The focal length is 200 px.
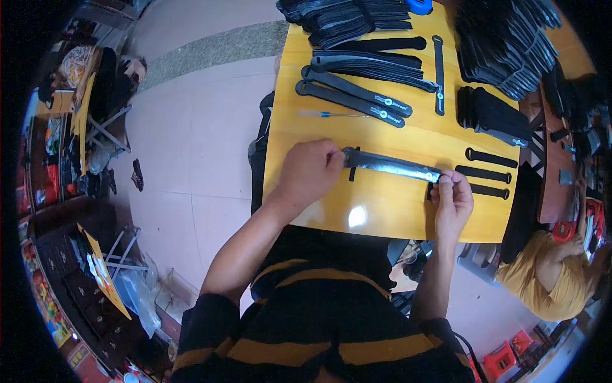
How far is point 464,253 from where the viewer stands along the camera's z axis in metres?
0.808

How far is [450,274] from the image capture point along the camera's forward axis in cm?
28.9

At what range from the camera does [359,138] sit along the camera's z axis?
0.326m

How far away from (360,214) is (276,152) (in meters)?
0.189

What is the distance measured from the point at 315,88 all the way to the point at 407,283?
2.426ft

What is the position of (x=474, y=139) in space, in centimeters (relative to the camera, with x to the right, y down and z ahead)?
(31.9, -10.8, 30.2)

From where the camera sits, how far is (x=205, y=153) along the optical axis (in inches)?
33.42

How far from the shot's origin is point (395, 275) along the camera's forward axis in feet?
2.165

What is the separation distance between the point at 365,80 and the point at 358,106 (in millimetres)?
52

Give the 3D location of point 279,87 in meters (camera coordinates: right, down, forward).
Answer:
(-0.072, -0.189, 0.314)

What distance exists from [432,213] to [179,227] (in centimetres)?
123.0

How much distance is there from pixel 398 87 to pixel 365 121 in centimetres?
9.6

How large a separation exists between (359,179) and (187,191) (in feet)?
3.170

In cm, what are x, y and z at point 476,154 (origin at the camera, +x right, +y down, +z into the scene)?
(32.8, -7.9, 30.9)

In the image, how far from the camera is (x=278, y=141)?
0.334 metres

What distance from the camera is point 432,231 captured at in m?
0.340

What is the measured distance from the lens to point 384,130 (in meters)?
0.318

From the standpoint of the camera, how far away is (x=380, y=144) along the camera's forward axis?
32.4 centimetres
